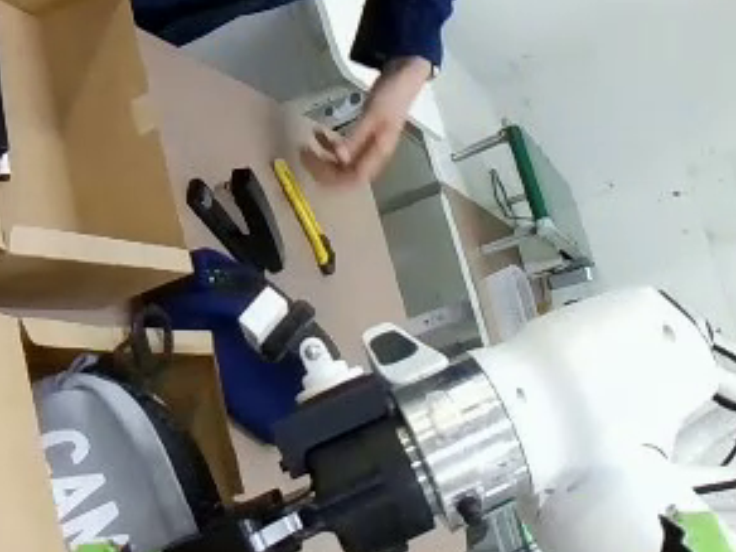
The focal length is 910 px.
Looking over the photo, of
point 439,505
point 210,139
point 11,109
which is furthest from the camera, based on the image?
point 210,139

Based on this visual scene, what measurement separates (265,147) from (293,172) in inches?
2.44

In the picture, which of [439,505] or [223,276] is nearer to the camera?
[439,505]

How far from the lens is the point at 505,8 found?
328.5cm

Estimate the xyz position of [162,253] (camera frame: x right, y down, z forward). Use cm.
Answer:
(-12.9, -1.5, 56.4)

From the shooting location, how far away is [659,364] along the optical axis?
0.489 m

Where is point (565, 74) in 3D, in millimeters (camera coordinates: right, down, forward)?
(810, -830, 3635)

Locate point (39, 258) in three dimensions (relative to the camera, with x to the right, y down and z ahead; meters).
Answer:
(-0.172, -0.010, 0.459)

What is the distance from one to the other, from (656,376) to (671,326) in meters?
0.033

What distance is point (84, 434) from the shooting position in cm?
46.9

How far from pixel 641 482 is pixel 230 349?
356mm

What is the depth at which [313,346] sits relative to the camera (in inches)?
19.74

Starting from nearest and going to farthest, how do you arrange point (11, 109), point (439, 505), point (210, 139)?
point (439, 505) → point (11, 109) → point (210, 139)

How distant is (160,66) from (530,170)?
1447mm

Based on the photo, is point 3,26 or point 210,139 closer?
point 3,26

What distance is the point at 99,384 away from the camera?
0.468 m

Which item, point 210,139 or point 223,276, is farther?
point 210,139

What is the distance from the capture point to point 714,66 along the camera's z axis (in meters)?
3.418

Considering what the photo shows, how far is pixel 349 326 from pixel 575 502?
598mm

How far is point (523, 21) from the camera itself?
3.368 m

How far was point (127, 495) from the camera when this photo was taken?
0.473 m

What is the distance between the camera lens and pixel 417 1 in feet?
3.315

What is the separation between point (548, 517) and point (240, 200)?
0.496 metres
